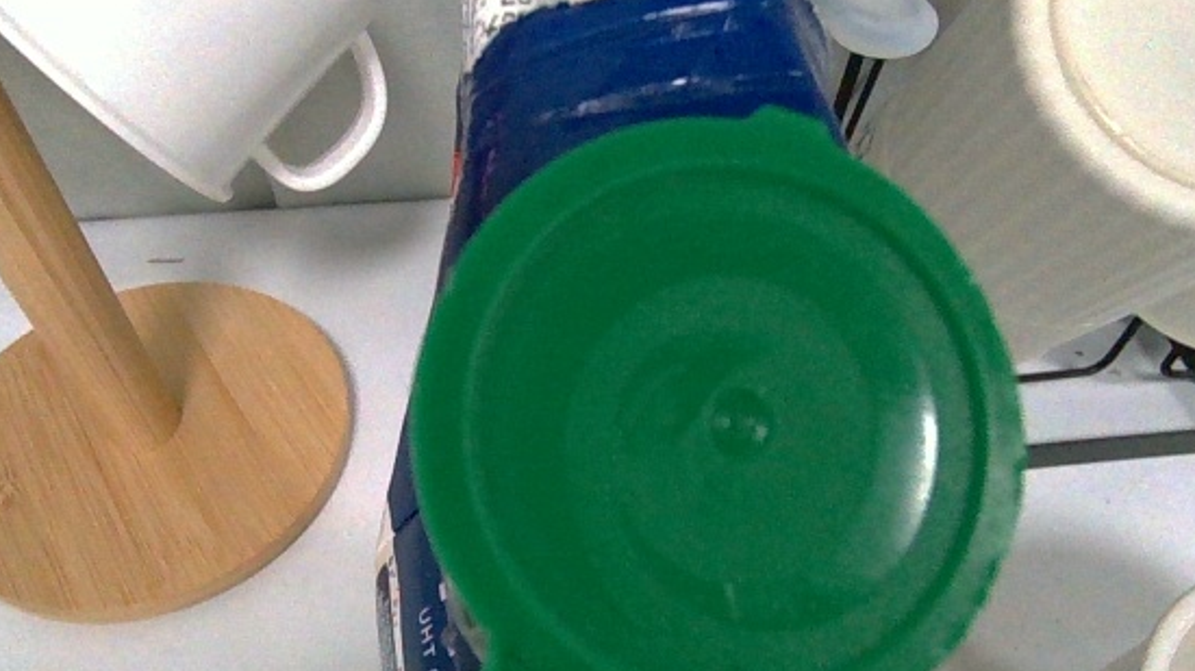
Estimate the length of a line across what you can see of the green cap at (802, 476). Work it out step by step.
Real size ≈ 3.8 cm
Opposite edges: (439, 559), (1022, 426)
Size in the image = √((1022 - 439)² + (559 - 426)²) = 598 px
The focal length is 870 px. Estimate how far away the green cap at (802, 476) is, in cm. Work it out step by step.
Depth = focal length × real size / size in the image = 870 × 3.8 / 598 = 5.5 cm
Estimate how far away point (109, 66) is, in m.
0.167
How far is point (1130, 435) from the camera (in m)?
0.301
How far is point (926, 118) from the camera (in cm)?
18.5
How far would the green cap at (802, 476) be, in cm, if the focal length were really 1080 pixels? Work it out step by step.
Depth = focal length × real size / size in the image = 1080 × 3.8 / 598 = 6.9 cm
